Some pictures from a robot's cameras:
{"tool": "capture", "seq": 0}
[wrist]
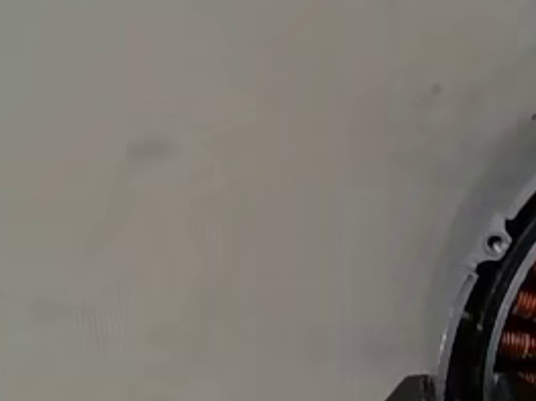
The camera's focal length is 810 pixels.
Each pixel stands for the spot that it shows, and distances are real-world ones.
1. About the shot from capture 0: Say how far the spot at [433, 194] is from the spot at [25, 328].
About 3.4in
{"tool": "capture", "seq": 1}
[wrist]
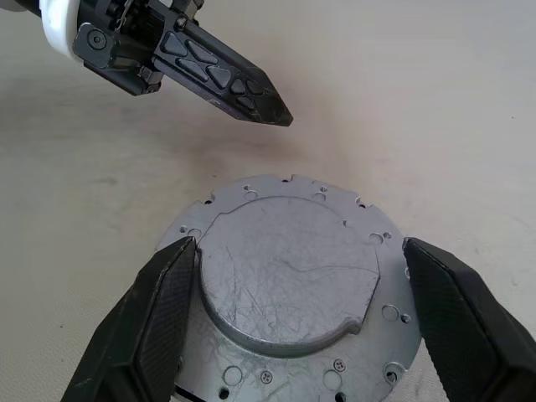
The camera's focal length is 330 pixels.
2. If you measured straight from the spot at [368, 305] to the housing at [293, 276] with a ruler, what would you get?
About 0.9in
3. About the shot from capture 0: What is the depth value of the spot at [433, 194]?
About 6.2in
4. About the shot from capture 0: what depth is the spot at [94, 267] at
About 6.6in
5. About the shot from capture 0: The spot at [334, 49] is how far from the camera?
About 6.4in
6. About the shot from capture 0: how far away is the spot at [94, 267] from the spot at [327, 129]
About 2.1in
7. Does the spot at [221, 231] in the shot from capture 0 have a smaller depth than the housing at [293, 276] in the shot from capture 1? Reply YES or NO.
NO
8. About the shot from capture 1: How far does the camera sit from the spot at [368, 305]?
About 3.5in
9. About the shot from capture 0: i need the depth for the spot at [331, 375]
About 6.2in
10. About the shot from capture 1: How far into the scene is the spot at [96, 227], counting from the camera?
About 6.5in
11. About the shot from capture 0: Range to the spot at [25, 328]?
About 6.6in
